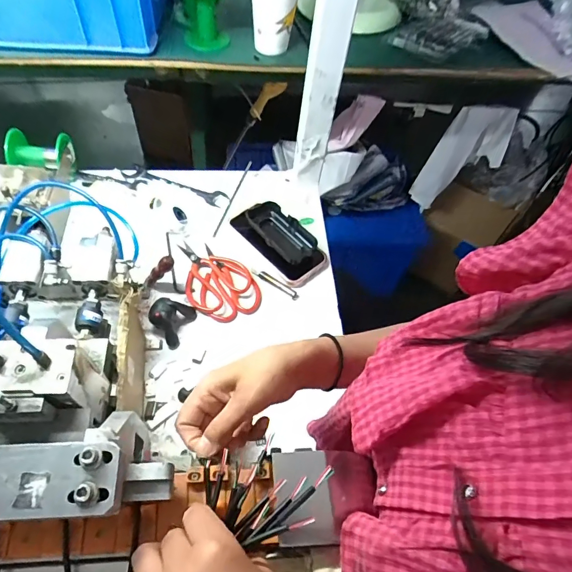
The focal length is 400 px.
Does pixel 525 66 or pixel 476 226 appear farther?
pixel 476 226

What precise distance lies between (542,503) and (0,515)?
281mm

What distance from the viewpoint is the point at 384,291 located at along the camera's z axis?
1.259m

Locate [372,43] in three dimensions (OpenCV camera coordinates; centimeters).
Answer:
(13.7, -38.6, 67.9)

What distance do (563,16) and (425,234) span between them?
542 mm

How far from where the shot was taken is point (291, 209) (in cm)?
67.4

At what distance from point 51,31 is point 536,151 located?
3.788 ft

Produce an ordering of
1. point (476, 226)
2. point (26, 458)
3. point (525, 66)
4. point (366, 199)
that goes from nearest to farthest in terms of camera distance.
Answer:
point (26, 458)
point (525, 66)
point (366, 199)
point (476, 226)

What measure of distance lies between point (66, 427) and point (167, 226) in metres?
0.364

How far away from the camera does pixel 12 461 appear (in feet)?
0.700

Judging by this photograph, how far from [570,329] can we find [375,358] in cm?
13.0

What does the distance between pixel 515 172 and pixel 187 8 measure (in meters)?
0.916

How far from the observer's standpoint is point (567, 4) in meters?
0.705

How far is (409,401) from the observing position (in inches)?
10.10

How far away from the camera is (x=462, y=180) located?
3.862 feet

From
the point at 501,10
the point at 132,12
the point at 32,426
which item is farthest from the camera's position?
the point at 501,10

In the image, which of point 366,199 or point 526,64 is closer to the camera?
point 526,64

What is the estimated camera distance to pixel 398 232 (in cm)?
113.9

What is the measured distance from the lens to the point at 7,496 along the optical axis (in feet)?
0.669

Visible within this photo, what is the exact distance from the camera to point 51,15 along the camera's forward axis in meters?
0.527

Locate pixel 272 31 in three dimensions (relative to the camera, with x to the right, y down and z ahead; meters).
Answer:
(-0.022, -0.356, 0.587)

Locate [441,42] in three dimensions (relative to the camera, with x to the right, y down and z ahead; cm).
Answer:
(23.1, -36.3, 64.5)

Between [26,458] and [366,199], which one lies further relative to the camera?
[366,199]
